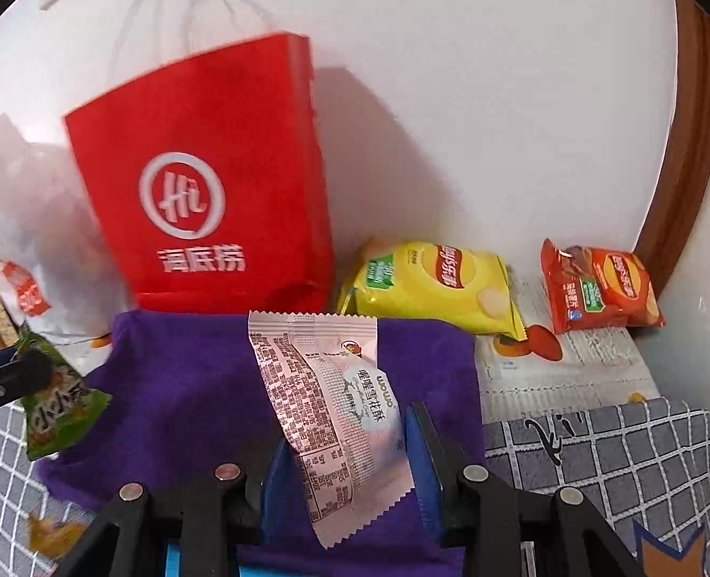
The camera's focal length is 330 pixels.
Measured from the camera, the farther of pixel (x=232, y=378) and pixel (x=335, y=303) is pixel (x=335, y=303).
In this photo, of pixel (x=118, y=362) and pixel (x=472, y=435), the more distant one is pixel (x=118, y=362).
In this image, pixel (x=193, y=331) is behind pixel (x=240, y=211) by roughly 4.6 cm.
The camera depth at pixel (x=579, y=334) is 31.4 cm.
The real-world distance between pixel (x=240, y=211) and pixel (x=472, y=435) is approximately 24.5 cm.
